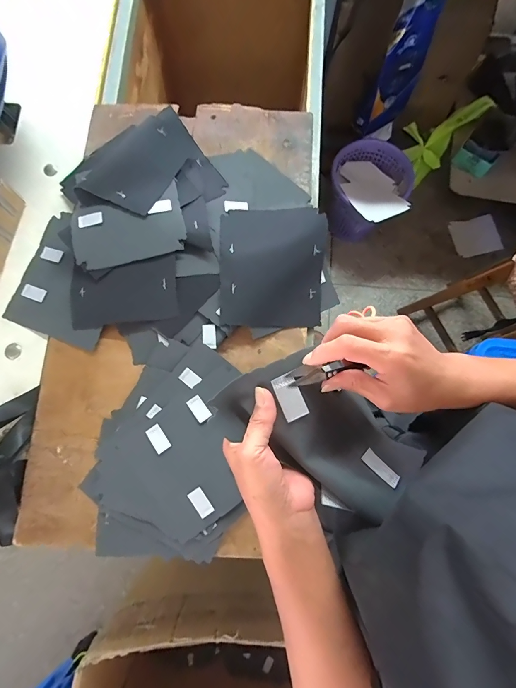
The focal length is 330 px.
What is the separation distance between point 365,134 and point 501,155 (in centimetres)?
48.8

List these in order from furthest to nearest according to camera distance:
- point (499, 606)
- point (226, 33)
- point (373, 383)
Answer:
point (226, 33) → point (373, 383) → point (499, 606)

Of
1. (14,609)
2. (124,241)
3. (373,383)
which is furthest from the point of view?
(14,609)

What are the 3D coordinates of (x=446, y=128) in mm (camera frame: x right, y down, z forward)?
(772, -880, 1340)

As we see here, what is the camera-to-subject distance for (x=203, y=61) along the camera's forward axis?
972mm

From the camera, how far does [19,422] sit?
0.490 meters

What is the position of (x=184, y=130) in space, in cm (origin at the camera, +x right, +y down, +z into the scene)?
(-13.1, -37.9, 58.1)

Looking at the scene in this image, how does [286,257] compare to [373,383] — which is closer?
[373,383]

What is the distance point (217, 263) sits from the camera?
501 millimetres

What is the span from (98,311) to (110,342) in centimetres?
5.0

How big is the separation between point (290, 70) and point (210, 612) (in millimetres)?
1375

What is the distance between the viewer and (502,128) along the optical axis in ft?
4.240

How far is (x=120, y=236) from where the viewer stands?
0.500 m

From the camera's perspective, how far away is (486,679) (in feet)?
0.435

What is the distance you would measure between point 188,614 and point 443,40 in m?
1.792

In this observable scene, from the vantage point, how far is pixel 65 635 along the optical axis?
3.884ft

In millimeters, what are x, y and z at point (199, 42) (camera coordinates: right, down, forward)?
(-166, -861, 934)

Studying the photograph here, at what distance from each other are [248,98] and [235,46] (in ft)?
0.415

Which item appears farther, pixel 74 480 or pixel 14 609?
pixel 14 609

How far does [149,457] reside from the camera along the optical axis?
449 mm

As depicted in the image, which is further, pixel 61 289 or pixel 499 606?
pixel 61 289

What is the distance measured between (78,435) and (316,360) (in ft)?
1.296

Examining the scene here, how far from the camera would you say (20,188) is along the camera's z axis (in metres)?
0.568
